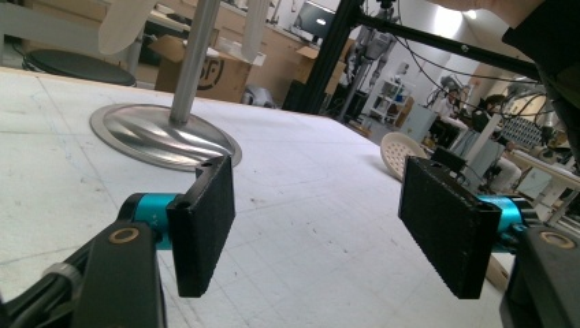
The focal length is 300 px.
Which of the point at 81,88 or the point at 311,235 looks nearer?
the point at 311,235

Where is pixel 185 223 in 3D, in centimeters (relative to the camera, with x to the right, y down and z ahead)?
(-2.3, 1.3, 6.6)

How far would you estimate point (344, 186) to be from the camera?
0.379 meters

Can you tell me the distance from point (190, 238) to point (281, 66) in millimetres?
3367

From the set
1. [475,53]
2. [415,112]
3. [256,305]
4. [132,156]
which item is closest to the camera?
[256,305]

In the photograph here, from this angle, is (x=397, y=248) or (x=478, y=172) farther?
(x=478, y=172)

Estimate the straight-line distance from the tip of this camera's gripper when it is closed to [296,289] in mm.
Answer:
103

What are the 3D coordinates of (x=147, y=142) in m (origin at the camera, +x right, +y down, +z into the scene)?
(-0.128, -0.019, 0.264)

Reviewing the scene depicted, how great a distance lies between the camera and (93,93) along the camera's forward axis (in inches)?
12.98

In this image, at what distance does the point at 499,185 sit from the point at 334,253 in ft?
12.310

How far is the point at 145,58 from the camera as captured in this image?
225.0 centimetres

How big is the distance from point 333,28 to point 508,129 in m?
2.428

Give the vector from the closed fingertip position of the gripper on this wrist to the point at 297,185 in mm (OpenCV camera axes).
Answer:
(-2, 16, 212)

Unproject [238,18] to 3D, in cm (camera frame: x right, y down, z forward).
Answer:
(-47.8, -134.8, 273.9)

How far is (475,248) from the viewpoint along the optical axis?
7.0 cm

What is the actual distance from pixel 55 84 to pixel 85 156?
0.153 metres

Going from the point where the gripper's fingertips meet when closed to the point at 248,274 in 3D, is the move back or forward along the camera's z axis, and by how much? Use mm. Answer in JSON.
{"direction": "forward", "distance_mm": 69}

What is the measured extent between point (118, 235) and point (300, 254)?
173 mm

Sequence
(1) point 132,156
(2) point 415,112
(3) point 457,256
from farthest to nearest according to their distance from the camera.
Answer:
(2) point 415,112 → (1) point 132,156 → (3) point 457,256

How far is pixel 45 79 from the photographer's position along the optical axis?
0.311 m

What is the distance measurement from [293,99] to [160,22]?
72.01 inches

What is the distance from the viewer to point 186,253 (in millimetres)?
68

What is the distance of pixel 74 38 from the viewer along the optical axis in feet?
5.110

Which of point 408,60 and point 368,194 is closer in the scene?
point 368,194

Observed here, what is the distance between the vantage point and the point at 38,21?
143.6cm

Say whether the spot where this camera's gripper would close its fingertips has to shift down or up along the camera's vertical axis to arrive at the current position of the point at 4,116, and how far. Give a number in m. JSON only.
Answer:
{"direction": "up", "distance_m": 0.043}

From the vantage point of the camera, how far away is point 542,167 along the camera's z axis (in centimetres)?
233.8
